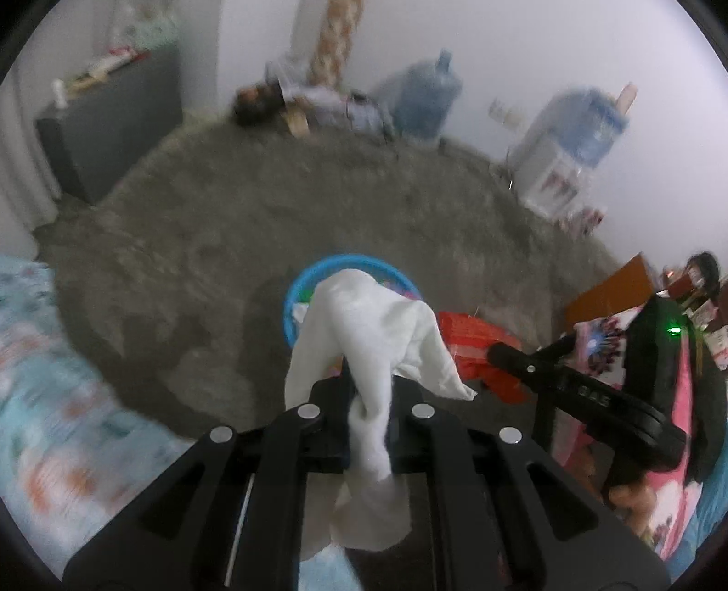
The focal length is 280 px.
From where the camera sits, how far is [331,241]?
78.9cm

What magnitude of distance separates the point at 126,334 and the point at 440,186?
118.8 cm

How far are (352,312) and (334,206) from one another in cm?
79.3

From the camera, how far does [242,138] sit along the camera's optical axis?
911 mm

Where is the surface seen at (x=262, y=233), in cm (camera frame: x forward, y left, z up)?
(74.2, 28.6, 17.3)

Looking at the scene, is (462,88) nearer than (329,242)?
No

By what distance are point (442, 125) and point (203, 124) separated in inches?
43.31

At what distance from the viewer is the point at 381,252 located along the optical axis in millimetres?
818

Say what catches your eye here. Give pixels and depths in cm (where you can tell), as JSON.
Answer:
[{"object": "white tissue", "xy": [372, 327], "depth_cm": 11.7}, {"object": "red wrapper", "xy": [471, 339]}, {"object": "blue basket", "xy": [301, 286], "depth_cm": 46.8}, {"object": "floor", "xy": [273, 199], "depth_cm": 80.8}]

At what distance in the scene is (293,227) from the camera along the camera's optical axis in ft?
2.55

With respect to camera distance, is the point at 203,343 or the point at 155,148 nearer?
the point at 203,343

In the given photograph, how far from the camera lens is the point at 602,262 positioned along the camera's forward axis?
1.30m

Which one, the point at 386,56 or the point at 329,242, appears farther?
the point at 386,56

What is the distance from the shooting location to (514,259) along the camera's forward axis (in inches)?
38.86

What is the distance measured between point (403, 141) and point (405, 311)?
1264mm

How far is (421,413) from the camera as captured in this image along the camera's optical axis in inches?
3.14

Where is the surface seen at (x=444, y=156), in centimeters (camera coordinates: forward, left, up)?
(119.5, -38.6, 66.3)

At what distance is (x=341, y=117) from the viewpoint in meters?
1.06
